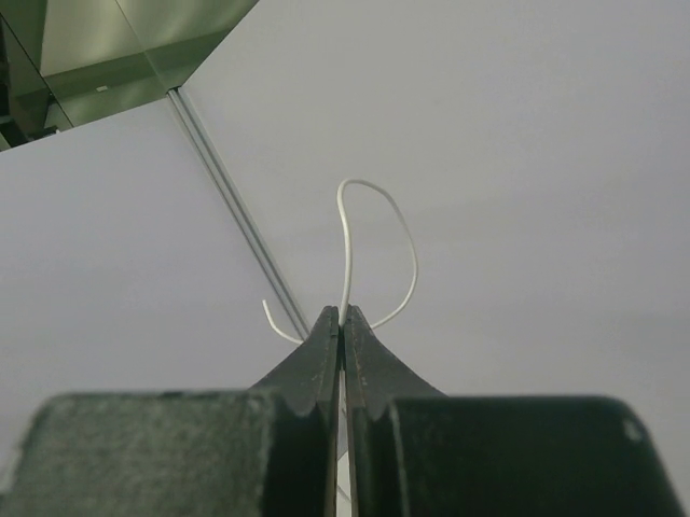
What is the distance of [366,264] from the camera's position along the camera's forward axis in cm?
76.7

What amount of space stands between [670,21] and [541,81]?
4.20 inches

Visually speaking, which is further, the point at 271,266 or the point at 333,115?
the point at 271,266

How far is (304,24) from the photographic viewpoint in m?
0.590

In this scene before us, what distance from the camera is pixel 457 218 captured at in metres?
0.577

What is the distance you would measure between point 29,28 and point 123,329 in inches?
137.21

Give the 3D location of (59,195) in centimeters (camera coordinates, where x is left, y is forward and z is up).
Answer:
(52.2, 75.9, 12.5)

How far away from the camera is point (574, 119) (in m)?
0.423

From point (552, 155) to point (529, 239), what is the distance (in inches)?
4.33

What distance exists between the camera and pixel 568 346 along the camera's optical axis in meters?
0.552

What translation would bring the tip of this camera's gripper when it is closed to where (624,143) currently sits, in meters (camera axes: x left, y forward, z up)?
(-0.271, 0.254, 0.134)

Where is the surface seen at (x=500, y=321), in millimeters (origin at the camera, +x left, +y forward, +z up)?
(-226, 613, -84)

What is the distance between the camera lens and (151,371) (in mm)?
847

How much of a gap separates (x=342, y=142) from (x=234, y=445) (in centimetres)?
65.6

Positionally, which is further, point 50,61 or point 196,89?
point 50,61

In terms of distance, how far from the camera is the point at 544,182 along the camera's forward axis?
0.473m

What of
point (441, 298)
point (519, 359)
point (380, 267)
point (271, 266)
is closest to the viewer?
point (519, 359)

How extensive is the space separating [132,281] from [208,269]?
15.7 cm

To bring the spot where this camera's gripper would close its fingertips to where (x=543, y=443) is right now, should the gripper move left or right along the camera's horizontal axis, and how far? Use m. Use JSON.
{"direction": "right", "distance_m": 0.016}

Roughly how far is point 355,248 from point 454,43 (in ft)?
1.255

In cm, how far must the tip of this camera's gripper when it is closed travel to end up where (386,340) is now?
71.3

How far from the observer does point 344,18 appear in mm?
544

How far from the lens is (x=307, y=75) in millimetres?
635

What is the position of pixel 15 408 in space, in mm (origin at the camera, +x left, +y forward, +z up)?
(565, 712, -247)

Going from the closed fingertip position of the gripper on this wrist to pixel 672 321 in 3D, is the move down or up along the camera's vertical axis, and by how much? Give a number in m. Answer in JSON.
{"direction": "down", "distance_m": 0.044}

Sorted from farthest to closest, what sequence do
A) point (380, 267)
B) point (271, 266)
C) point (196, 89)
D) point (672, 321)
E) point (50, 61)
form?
point (50, 61) → point (271, 266) → point (196, 89) → point (380, 267) → point (672, 321)

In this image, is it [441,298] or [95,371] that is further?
[95,371]
